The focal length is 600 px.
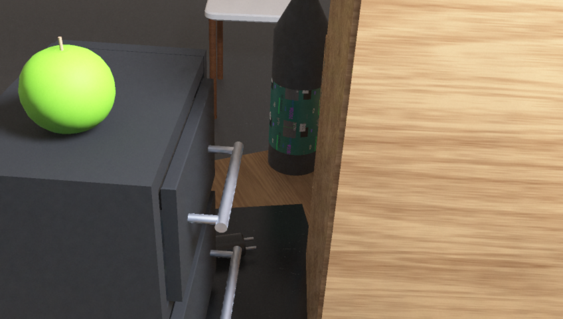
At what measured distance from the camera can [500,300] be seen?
22.44 inches

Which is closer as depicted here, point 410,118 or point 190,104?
point 410,118

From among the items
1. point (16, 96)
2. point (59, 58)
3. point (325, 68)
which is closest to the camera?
point (59, 58)

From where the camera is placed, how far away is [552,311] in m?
0.577

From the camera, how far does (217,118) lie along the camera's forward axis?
8.275 ft

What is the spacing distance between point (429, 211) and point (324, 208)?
0.101 metres

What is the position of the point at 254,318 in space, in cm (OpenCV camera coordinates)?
(-3.2, 19.2, 72.7)

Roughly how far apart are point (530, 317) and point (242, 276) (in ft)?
1.169

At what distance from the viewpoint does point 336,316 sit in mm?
586

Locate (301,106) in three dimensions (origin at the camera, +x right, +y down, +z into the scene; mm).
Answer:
(31, -81, 916)

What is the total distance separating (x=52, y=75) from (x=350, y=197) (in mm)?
253

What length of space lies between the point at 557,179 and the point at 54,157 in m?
0.400

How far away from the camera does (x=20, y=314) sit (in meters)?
0.508

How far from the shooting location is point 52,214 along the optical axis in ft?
1.466

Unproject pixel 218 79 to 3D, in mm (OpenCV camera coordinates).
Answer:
(-295, -376, 2833)

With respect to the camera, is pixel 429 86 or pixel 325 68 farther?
pixel 325 68

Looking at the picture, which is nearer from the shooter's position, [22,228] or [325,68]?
[22,228]

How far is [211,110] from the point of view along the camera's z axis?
0.624 m

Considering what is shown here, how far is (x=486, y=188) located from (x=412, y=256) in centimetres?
9.2

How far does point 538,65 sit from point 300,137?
1.745 ft

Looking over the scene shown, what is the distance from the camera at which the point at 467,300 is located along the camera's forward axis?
1.873 feet

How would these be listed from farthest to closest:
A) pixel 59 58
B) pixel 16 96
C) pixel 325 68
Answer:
pixel 325 68, pixel 16 96, pixel 59 58

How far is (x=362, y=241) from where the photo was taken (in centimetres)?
53.4
